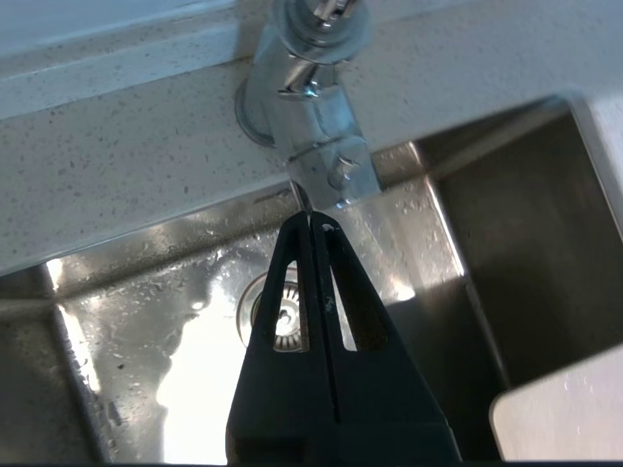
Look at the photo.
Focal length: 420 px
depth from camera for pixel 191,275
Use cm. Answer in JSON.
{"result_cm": 51.2}
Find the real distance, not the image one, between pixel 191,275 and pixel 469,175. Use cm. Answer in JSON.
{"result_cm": 34.4}
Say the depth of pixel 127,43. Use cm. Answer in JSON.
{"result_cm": 26.0}
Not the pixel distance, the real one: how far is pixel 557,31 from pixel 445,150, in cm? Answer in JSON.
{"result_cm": 14.4}
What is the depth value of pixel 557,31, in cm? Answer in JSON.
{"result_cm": 40.2}
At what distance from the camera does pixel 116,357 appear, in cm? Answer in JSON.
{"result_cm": 48.2}
